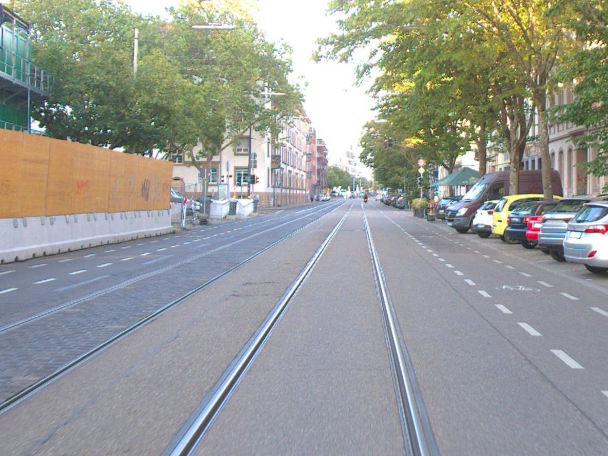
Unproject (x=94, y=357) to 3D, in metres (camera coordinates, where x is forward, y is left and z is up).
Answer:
(9.16, 2.02, -1.20)

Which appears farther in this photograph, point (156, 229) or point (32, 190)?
point (156, 229)

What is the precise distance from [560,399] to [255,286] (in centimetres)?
934

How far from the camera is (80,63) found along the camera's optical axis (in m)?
50.8

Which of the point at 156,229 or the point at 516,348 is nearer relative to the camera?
the point at 516,348

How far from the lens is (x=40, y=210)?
24.7 m

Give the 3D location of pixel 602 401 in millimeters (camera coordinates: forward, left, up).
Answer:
(7013, -2318, -1289)

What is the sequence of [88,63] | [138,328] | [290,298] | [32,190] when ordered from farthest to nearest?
[88,63], [32,190], [290,298], [138,328]

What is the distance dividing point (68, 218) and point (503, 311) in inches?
676

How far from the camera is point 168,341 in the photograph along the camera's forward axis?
33.0ft

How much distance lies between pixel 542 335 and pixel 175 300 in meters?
5.84

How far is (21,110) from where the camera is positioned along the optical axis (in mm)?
45080

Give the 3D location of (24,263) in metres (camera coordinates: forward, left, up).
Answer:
(23.06, 6.76, -0.81)

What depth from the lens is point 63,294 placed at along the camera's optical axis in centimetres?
1516

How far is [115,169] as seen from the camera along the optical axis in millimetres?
31584

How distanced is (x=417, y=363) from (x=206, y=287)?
8.00 meters

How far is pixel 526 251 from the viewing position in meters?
26.6

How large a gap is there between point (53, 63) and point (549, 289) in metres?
35.0

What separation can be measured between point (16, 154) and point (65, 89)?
2236cm

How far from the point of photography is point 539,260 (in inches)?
904

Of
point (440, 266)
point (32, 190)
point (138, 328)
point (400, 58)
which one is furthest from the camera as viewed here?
point (400, 58)

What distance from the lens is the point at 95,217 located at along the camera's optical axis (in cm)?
2950

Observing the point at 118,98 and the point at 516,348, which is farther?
the point at 118,98
